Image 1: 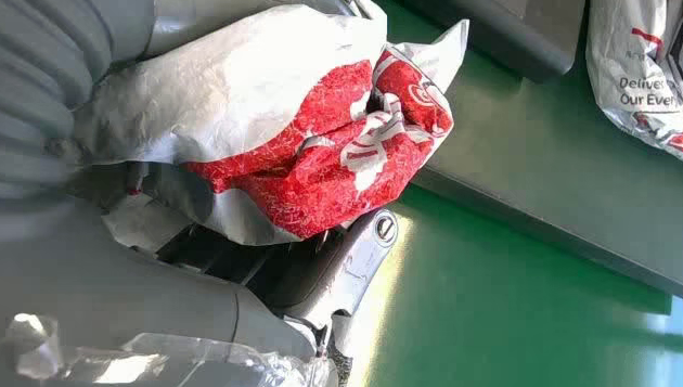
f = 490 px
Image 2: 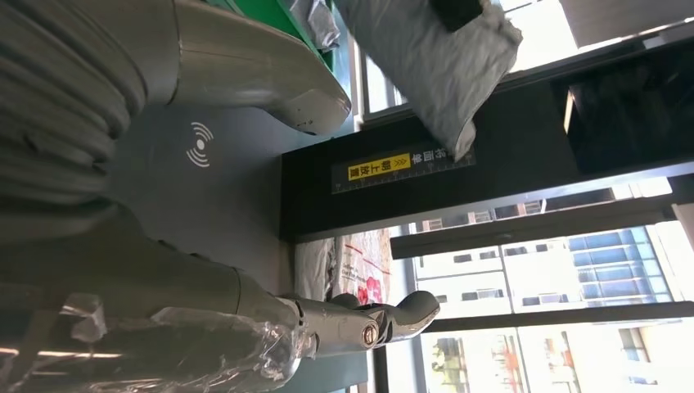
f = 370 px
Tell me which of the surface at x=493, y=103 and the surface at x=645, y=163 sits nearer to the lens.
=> The surface at x=645, y=163.
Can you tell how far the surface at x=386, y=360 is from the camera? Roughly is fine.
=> Approximately 2318 mm.
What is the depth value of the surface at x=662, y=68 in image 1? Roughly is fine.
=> Approximately 296 mm.
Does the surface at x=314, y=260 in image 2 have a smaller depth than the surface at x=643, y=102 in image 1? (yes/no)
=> No.
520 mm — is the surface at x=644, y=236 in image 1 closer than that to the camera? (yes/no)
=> Yes.
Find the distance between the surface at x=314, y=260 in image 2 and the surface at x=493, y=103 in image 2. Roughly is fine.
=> Approximately 338 mm.
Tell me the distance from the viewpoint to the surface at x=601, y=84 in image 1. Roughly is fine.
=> Approximately 309 mm.
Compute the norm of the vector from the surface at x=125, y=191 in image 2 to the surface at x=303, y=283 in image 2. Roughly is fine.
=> Approximately 298 mm.
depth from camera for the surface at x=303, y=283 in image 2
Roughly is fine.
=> Approximately 554 mm.
